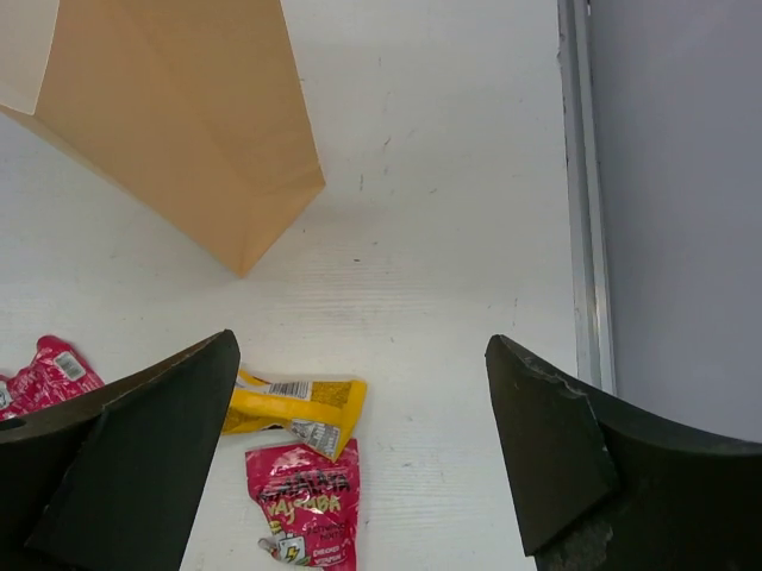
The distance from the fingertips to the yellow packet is 22 cm.
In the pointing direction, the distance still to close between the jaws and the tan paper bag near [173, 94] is 11 cm.
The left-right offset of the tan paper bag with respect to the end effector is 8 cm to the left.
